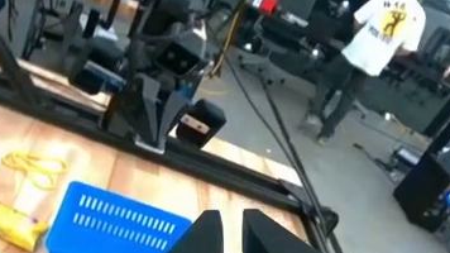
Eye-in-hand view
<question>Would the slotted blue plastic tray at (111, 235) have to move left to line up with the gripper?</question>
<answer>No.</answer>
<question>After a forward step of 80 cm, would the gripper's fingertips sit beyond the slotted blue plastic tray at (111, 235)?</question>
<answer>Yes.</answer>
